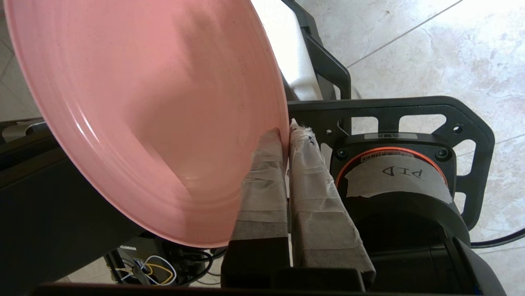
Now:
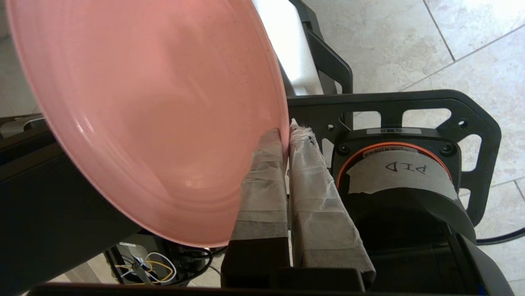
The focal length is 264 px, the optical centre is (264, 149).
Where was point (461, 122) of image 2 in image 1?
moved
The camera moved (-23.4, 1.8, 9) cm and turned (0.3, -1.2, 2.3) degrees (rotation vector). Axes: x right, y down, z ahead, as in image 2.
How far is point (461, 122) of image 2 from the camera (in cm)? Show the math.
Match in image 1: it moved, so can't triangulate
Depth by eye ~ 20.8 cm
